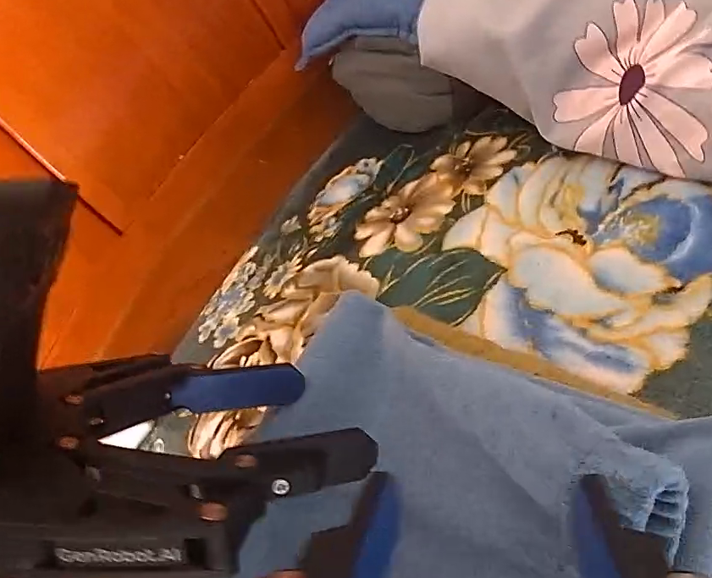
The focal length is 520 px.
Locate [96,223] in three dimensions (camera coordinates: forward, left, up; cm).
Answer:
(47.4, 26.2, 6.9)

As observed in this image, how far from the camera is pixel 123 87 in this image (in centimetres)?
44.8

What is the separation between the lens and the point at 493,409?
0.17 meters

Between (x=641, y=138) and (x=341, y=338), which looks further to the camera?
(x=641, y=138)

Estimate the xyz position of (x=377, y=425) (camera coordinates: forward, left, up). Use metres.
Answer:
(0.223, -0.008, -0.059)

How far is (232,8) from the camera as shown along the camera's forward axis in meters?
0.48

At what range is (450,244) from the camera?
382 millimetres

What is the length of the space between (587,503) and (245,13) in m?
0.56

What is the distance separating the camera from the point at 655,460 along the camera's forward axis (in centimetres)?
12.0

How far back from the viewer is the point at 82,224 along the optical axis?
46.3cm

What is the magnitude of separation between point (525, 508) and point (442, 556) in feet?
0.13

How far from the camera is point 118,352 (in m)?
0.52

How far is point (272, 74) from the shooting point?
0.54 m

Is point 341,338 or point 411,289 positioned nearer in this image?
point 341,338

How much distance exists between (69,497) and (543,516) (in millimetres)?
143

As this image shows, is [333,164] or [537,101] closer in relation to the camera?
[537,101]

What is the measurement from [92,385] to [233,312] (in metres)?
0.32
